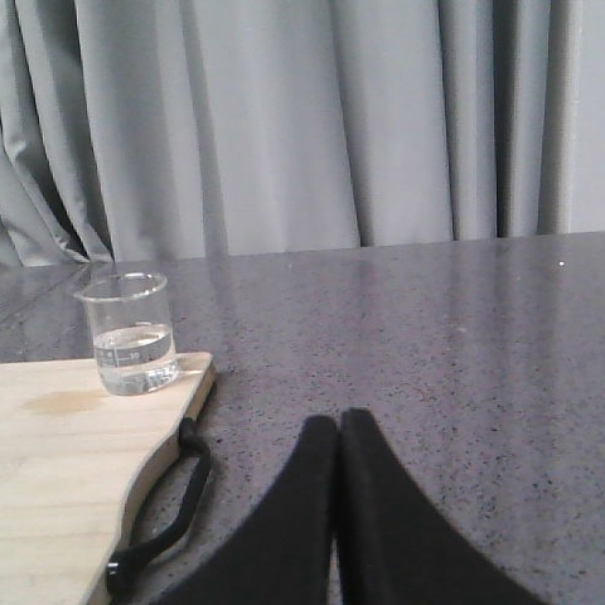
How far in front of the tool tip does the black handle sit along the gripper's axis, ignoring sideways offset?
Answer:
~0.087 meters
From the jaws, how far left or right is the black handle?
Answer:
left by 0.080 meters
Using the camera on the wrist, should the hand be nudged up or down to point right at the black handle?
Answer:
down
